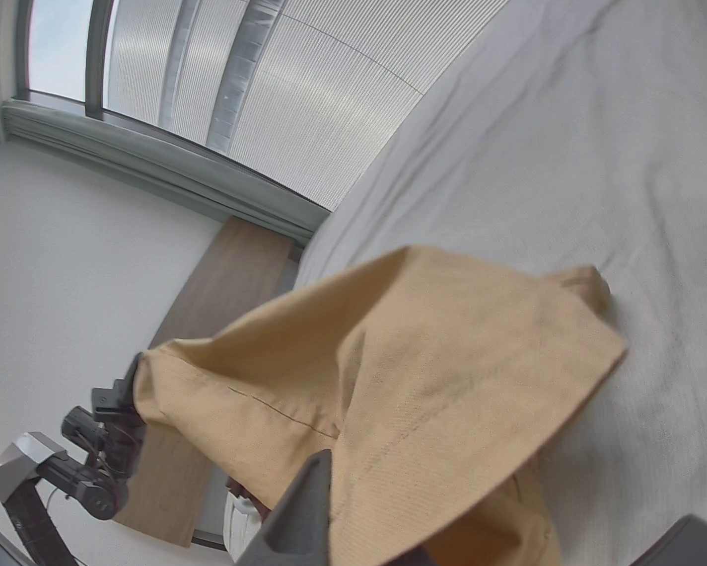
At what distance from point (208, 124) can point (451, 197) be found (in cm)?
136.4

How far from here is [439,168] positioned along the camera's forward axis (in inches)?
17.93

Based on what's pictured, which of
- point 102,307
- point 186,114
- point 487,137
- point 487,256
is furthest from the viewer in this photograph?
point 186,114

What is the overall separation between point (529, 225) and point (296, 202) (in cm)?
123.6

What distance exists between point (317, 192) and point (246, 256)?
50.7 cm

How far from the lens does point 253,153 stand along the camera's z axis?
4.066 ft

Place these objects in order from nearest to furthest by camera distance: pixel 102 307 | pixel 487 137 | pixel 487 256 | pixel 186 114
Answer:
pixel 487 256, pixel 487 137, pixel 102 307, pixel 186 114

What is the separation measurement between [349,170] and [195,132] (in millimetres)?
865

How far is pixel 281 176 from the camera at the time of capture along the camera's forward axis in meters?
1.324

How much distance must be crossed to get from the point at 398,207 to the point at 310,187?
946 millimetres

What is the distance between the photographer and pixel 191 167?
1.108m

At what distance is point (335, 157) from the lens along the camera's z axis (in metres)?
1.221

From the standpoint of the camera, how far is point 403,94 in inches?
38.48

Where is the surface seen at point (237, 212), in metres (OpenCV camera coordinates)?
(-0.633, -0.399, 1.327)

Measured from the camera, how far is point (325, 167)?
126.3 centimetres

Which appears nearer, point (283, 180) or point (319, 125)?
point (319, 125)

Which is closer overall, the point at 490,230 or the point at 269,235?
the point at 490,230

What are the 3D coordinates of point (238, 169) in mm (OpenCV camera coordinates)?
(-578, -597, 1210)

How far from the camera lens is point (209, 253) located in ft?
3.838

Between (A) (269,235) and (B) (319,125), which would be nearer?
(B) (319,125)

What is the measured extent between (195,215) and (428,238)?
56.28 inches

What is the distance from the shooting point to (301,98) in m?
1.032

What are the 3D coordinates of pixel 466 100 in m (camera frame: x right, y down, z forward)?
(0.247, -0.397, 0.480)
